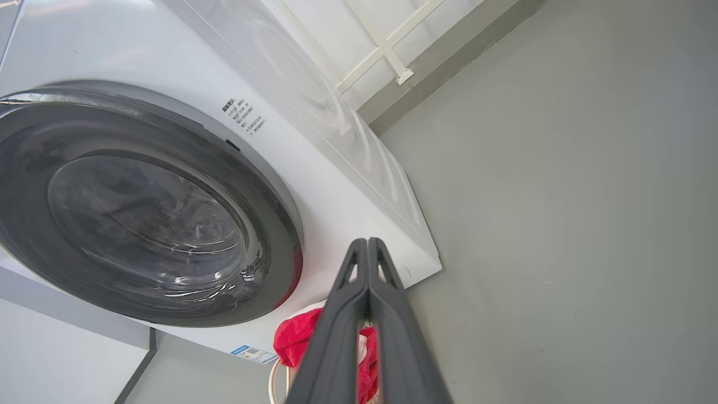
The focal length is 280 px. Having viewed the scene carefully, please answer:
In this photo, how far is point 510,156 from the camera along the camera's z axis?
615 millimetres

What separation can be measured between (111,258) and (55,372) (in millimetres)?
1454

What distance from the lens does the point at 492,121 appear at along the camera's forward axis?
72.5 cm

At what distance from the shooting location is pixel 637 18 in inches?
22.95

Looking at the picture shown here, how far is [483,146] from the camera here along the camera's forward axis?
0.69 metres

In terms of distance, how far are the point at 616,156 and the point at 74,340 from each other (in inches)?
85.99

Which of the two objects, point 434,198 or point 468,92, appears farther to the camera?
point 468,92

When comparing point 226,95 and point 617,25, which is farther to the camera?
point 617,25

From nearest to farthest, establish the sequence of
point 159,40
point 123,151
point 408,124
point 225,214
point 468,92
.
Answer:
point 159,40
point 123,151
point 225,214
point 468,92
point 408,124

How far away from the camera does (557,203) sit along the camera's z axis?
0.48 m

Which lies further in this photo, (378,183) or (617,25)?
(617,25)

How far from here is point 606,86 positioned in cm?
54.3

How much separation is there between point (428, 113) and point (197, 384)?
130.9cm

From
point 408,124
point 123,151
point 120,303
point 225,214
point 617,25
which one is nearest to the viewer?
point 123,151

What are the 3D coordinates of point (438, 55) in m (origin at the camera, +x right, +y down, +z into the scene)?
(0.319, -0.562, 1.069)

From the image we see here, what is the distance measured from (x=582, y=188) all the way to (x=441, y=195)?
290 millimetres

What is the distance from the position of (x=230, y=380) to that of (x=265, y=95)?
0.93m

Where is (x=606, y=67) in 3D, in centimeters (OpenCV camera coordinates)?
(53.3, -28.2, 56.8)

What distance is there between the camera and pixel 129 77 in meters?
0.31

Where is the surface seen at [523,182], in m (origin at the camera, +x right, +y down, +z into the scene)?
(0.336, -0.036, 0.555)

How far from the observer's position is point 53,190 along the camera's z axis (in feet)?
1.25

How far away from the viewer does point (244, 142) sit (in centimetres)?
36.2

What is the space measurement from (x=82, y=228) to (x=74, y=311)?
57.28 inches
